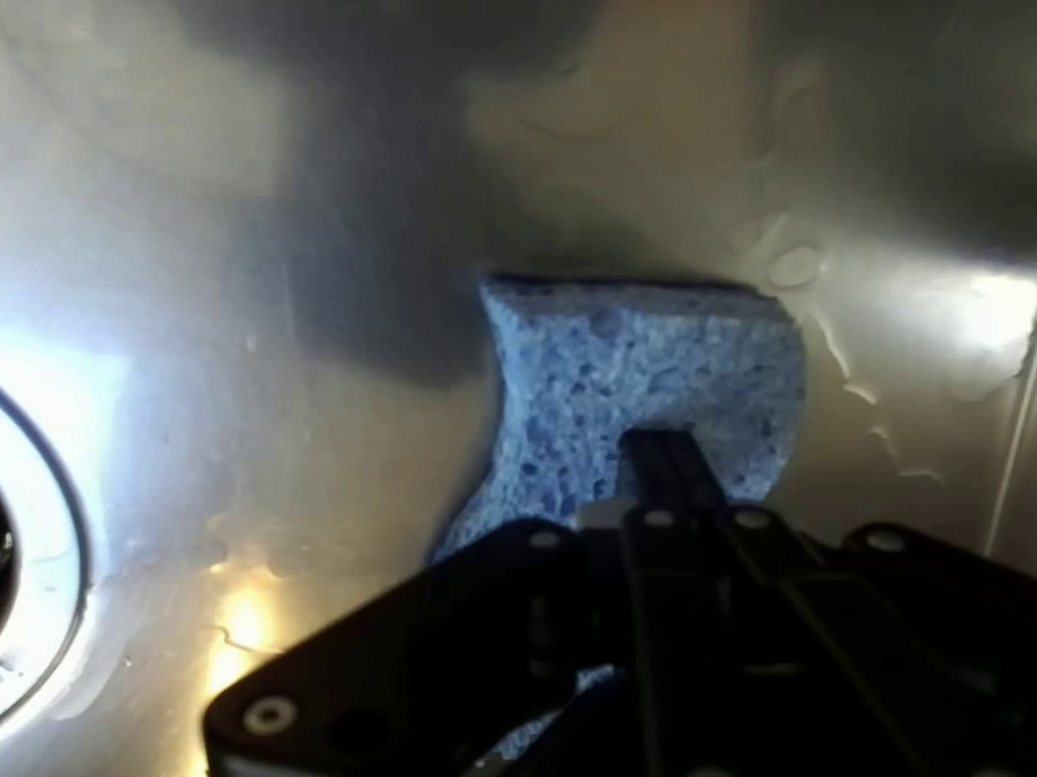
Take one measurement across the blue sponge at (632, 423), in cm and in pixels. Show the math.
Actual size ~ 6.5 cm
Edge pixels: (498, 419), (795, 428)
Apparent size = sqrt((795 - 498)**2 + (428 - 419)**2) = 297 px
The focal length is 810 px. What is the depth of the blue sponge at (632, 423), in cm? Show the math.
Distance = focal length * actual size / apparent size = 810 * 6.5 / 297 = 17.7 cm
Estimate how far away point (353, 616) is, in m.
0.10
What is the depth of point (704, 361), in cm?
16.6
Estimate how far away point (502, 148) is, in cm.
15.1
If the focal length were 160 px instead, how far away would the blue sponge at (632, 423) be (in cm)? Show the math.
Distance = focal length * actual size / apparent size = 160 * 6.5 / 297 = 3.5 cm
